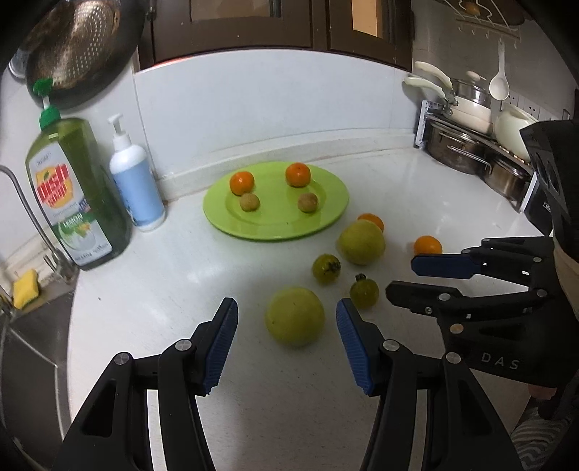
[request] Locate a yellow-green fruit and estimate the distance from the camera (inches).
[reply] [295, 316], 6.3 inches
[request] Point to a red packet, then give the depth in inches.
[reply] This photo doesn't show any red packet.
